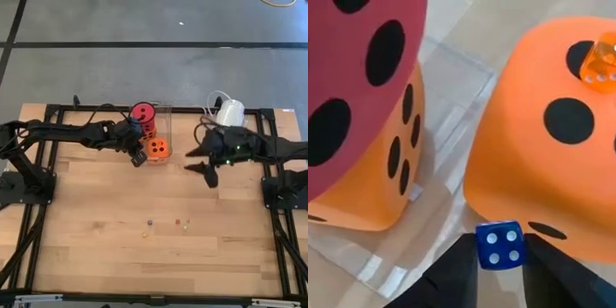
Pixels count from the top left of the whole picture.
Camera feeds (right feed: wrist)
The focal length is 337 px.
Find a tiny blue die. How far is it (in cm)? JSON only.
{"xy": [500, 247], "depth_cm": 10.1}
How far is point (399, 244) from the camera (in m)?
0.214
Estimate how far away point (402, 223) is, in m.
0.218
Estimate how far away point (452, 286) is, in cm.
7.0
